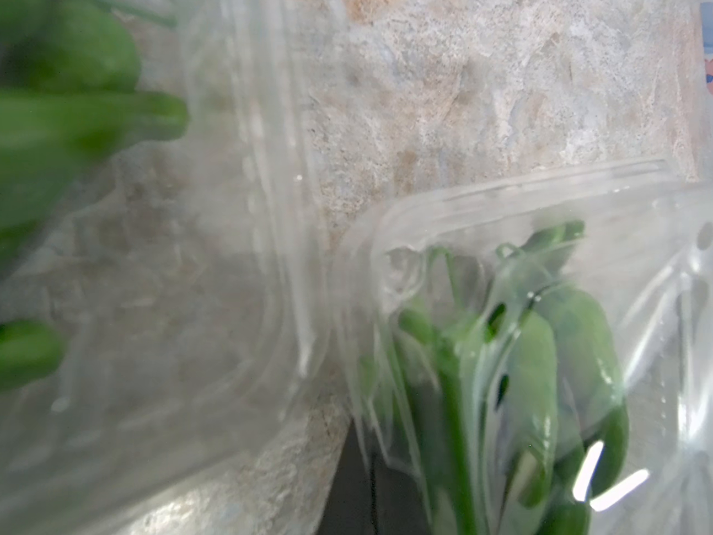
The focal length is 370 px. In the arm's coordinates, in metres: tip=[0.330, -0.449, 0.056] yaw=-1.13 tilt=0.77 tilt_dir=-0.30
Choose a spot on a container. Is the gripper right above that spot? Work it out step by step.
Container: pixel (169, 270)
Where the gripper would land: (318, 389)
Gap right in the image ≈ -0.045 m
Gap up in the image ≈ 0.038 m
Image right, in the arm's axes = (cos(yaw), sin(yaw)) = (cos(-1.13), sin(-1.13)) = (0.427, -0.904)
Image up, in the arm's axes = (-sin(yaw), cos(yaw)) = (0.904, 0.427)
Move = gap right * image right + gap up * image up = -0.045 * (0.427, -0.904) + 0.038 * (0.904, 0.427) = (0.015, 0.057) m
Goal = tip + move = (0.330, -0.449) + (0.015, 0.057) = (0.345, -0.392) m
Distance to move = sqrt(0.015^2 + 0.057^2) = 0.059 m
Lined up (within 0.02 m)? 0.059 >= 0.02, so no
